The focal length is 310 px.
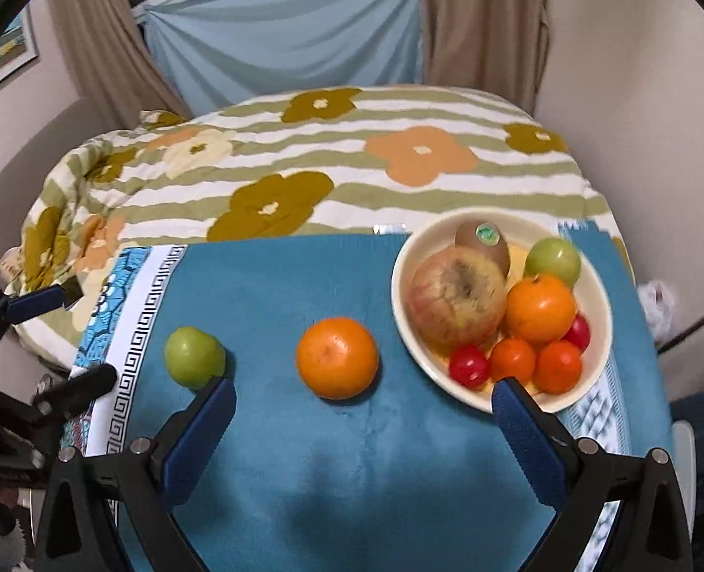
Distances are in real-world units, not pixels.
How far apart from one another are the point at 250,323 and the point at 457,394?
0.608 ft

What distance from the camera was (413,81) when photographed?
122.1 centimetres

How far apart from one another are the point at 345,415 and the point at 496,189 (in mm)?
615

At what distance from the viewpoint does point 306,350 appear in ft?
0.66

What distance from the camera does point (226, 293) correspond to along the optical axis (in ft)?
0.95

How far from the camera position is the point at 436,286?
19.0 cm

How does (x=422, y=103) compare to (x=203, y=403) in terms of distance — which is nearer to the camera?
(x=203, y=403)

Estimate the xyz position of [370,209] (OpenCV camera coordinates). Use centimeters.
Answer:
(3.7, -15.9, 61.8)

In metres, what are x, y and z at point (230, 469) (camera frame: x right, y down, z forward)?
(-0.096, 0.141, 0.190)

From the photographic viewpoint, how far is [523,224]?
267mm

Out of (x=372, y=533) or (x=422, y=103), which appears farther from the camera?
(x=422, y=103)

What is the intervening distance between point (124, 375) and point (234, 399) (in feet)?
0.78

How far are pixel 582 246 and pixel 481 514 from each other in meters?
0.30

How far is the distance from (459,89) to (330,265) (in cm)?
114.5

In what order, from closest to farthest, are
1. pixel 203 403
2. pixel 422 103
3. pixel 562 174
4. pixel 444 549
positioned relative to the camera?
pixel 203 403
pixel 444 549
pixel 562 174
pixel 422 103

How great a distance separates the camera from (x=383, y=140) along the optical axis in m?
0.76

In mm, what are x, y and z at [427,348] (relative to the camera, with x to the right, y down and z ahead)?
(56, 47, 219)

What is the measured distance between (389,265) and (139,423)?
0.29 m

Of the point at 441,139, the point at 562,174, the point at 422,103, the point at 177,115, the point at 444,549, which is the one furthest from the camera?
the point at 177,115

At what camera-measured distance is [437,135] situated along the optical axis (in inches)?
29.80

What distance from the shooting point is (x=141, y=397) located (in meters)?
0.23

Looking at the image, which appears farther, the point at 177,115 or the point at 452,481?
the point at 177,115

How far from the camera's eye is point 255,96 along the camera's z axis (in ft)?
4.11
